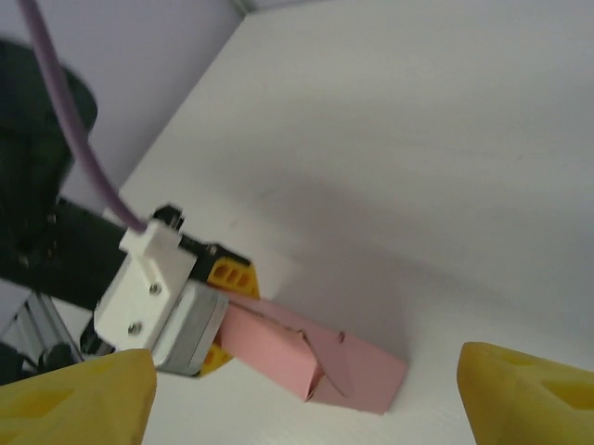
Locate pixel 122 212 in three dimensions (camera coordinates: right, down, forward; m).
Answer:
(-0.079, -0.004, 0.161)

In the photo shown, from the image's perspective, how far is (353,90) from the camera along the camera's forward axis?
47.2 cm

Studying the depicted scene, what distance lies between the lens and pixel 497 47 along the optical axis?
14.88 inches

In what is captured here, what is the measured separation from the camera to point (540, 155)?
301mm

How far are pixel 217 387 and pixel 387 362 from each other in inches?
7.45

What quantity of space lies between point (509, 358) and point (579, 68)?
35.4cm

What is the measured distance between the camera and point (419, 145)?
0.37 m

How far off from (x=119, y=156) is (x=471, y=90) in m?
0.64

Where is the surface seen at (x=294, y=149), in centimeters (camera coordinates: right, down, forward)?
(-0.6, -9.6, 48.0)

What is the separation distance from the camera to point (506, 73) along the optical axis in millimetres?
357

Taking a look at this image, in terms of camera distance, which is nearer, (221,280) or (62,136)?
(62,136)

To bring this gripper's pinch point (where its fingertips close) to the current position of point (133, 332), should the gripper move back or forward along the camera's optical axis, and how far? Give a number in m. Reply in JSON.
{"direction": "forward", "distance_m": 0.080}

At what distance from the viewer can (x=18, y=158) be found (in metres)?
0.14

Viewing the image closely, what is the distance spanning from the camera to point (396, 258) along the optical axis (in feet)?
1.08

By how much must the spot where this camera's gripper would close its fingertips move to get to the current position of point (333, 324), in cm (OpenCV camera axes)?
(3.1, 5.7, 23.8)

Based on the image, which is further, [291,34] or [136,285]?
[291,34]

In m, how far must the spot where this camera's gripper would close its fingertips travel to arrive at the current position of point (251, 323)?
0.12

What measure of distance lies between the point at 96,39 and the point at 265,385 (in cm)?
65.4

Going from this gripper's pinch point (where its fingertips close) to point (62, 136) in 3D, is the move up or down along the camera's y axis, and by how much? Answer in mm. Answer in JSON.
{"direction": "up", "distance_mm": 71}

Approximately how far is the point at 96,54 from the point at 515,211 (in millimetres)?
709

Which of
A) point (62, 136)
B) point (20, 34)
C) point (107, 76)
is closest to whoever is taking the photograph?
point (62, 136)

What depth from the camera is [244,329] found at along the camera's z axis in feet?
0.68

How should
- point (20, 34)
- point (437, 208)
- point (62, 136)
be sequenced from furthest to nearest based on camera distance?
point (20, 34)
point (437, 208)
point (62, 136)

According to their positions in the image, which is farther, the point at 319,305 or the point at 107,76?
the point at 107,76

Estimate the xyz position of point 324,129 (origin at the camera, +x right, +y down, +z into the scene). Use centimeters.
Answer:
(3.3, -12.0, 46.8)

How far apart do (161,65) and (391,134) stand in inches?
21.26

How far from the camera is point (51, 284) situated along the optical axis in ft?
0.62
